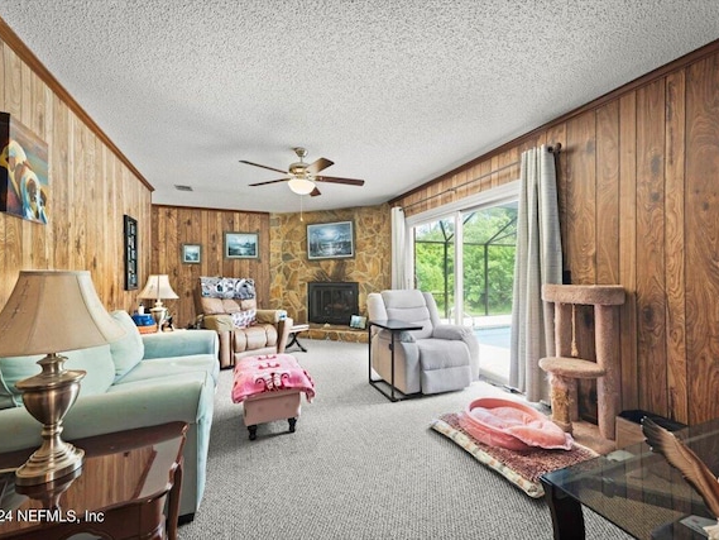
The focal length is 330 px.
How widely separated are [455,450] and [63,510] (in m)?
1.94

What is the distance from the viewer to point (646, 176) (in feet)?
6.96

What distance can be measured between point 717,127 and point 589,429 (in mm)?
2049

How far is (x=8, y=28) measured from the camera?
1698 mm

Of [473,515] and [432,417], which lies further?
[432,417]

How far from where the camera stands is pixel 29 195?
1.95 m

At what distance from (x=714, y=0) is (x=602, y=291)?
5.03ft

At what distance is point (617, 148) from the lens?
2286mm

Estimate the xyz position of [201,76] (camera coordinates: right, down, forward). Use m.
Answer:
(-0.98, -1.21, 2.10)

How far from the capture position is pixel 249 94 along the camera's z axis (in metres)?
2.30

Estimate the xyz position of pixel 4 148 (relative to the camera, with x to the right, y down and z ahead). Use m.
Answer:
(-1.79, -0.61, 1.73)

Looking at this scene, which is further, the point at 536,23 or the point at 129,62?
the point at 129,62

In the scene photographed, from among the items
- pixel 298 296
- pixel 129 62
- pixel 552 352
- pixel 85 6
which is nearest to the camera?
pixel 85 6

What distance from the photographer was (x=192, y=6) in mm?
1551

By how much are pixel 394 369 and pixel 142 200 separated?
3969mm

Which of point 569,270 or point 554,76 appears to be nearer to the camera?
point 554,76

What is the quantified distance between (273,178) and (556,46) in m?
3.29

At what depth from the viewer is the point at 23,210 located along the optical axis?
6.16ft

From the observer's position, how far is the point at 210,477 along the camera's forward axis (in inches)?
76.2

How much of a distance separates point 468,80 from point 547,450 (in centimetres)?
237

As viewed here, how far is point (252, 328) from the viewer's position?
4.56m

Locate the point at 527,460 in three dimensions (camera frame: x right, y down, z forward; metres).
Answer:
(0.98, 1.11, 1.89)

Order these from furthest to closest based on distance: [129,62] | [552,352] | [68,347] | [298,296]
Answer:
[298,296]
[552,352]
[129,62]
[68,347]
